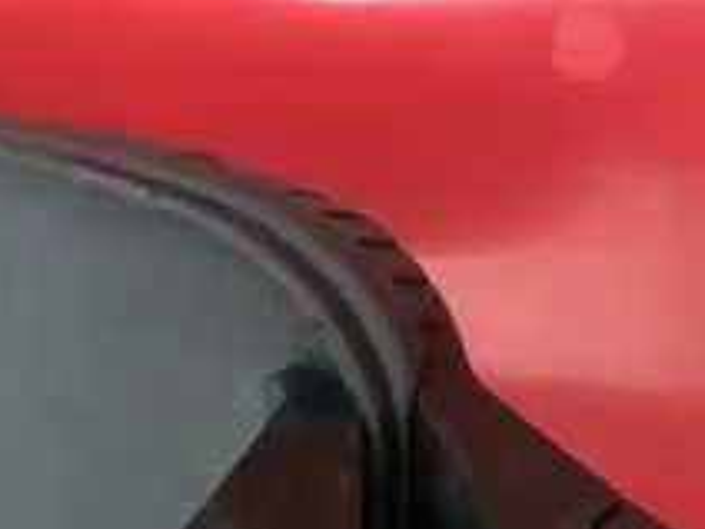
Relative to the camera, pixel x=600, y=520 sits at a depth of 2.9 in.
From the camera's viewpoint, the farther of pixel x=603, y=394 and pixel x=570, y=504 is pixel x=603, y=394.
The distance separating pixel x=570, y=287 and pixel x=700, y=231 is roughly 1.2 in.
Pixel x=41, y=61 lies at roughly 10.1 in from the camera.
The estimated depth of pixel x=570, y=287 from the camera is 9.4 in.
